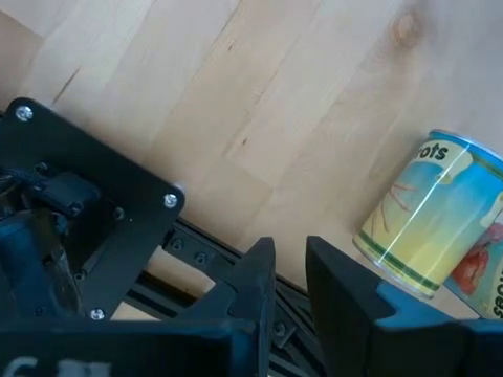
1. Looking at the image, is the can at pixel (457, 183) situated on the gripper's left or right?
right
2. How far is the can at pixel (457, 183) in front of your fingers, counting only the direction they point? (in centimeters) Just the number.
10.1
